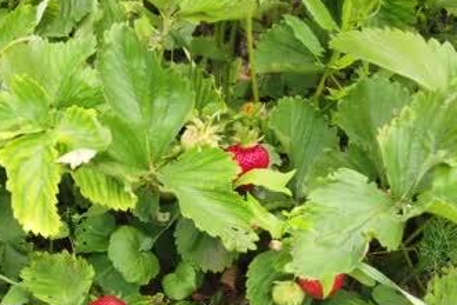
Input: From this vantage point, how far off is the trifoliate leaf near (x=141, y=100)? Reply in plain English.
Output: The trifoliate leaf near (x=141, y=100) sits about 27.0 in away.
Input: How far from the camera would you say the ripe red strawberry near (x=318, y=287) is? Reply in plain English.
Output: The camera is 27.7 in from the ripe red strawberry near (x=318, y=287).
